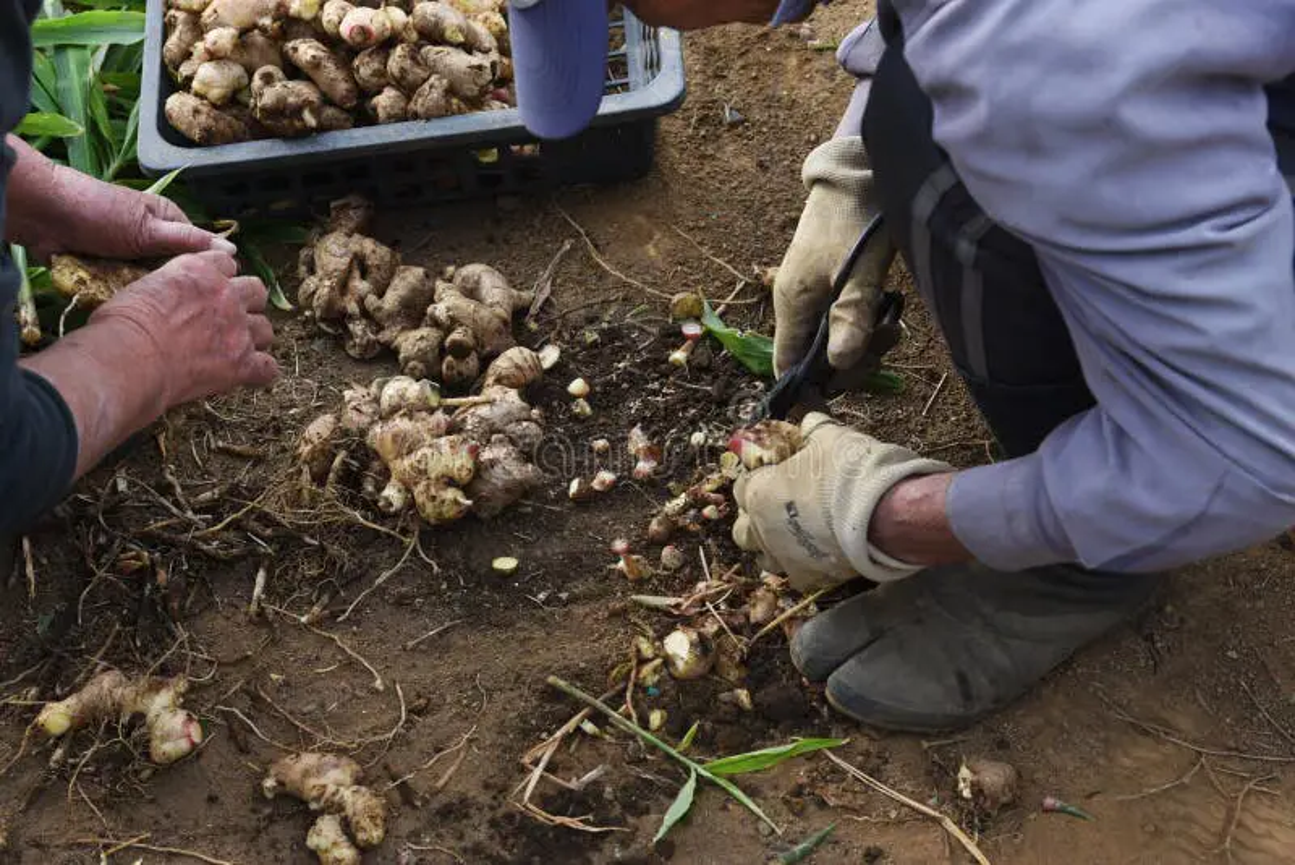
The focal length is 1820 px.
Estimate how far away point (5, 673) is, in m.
1.30
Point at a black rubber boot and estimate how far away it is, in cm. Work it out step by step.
Position in the image: (957, 640)
Endpoints: (808, 676), (1154, 588)
Span in the image = √((1154 - 808)² + (676 - 588)²) = 357 px
Real span ≈ 25.0 cm
Distance from the camera = focal length × real span / span in the image = 1820 × 25.0 / 357 = 127.5 cm
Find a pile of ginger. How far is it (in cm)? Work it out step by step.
Position in the image: (433, 444)
Endpoints: (300, 460), (543, 431)
Span in the image = √((543 - 300)² + (460 - 431)²) = 245 px
Real span ≈ 18.6 cm
Distance from the camera = focal length × real span / span in the image = 1820 × 18.6 / 245 = 138.2 cm
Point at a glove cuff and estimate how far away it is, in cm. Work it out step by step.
Position in the image: (865, 502)
Endpoints: (860, 574), (889, 444)
Span in the image = √((889 - 860)² + (574 - 444)²) = 133 px
Real span ≈ 8.8 cm
Distance from the camera = focal length × real span / span in the image = 1820 × 8.8 / 133 = 120.4 cm
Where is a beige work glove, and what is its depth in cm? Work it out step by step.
Position in the image: (826, 258)
Endpoints: (832, 366), (847, 138)
Span in the image = √((847 - 832)² + (366 - 138)²) = 228 px
Real span ≈ 17.0 cm
Distance from the camera = focal length × real span / span in the image = 1820 × 17.0 / 228 = 135.7 cm
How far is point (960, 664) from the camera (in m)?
1.27
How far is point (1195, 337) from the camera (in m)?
1.00
